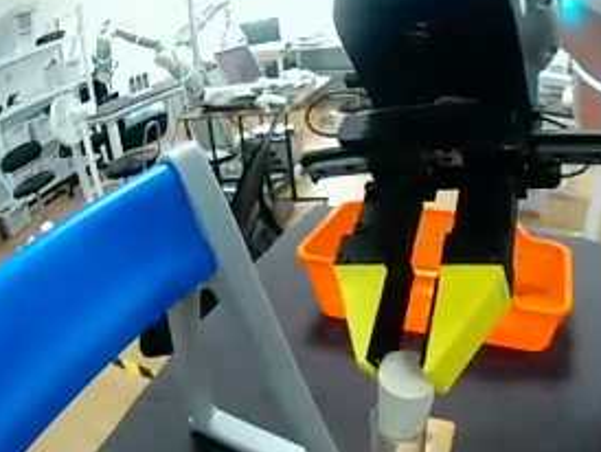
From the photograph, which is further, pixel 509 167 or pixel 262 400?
pixel 262 400

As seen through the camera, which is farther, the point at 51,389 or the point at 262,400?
the point at 262,400

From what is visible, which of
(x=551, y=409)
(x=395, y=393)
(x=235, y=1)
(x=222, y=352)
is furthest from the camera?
(x=235, y=1)

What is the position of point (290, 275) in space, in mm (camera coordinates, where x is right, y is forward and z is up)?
(-13, 632, -66)

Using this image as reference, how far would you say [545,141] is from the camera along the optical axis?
0.502 feet

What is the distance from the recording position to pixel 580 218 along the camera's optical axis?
7.641ft

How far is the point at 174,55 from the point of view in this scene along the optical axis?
2601 mm

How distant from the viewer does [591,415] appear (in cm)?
34.3

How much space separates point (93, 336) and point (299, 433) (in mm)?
169

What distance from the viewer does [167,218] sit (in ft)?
0.783

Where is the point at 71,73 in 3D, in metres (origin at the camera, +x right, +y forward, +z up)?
(-2.410, 4.223, 1.665)

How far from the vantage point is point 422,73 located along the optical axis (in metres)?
0.169

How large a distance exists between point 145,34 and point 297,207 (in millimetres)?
1446

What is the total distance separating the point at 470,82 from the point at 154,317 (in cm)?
18.1

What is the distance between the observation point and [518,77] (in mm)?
155

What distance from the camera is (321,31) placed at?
5.385 metres

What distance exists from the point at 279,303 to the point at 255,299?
0.309 metres

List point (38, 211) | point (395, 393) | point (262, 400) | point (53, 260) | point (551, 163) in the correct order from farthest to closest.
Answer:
1. point (38, 211)
2. point (262, 400)
3. point (53, 260)
4. point (551, 163)
5. point (395, 393)

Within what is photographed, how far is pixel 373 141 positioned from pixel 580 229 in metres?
2.502

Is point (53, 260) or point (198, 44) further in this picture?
point (198, 44)

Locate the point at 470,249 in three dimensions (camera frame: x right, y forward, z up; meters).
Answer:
(0.055, 0.145, -0.007)

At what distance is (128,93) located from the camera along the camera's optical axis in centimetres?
341.0

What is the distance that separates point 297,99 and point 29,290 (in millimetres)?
1889
